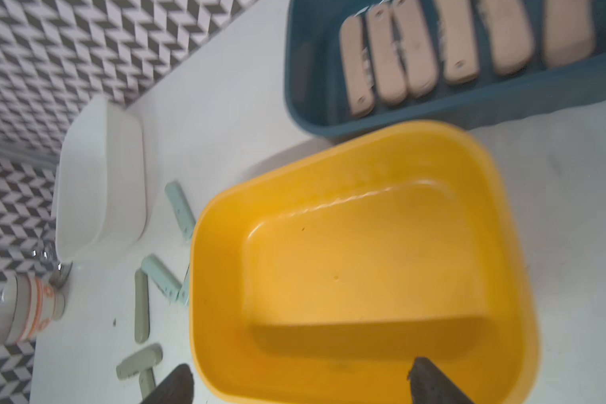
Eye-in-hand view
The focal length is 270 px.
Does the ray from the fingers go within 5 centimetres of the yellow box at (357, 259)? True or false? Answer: false
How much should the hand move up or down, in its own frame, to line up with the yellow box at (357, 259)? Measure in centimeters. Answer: 3.9 centimetres down
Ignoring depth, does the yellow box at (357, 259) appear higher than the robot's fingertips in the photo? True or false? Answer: true
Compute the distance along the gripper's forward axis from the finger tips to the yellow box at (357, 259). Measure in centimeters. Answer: 12.7 centimetres
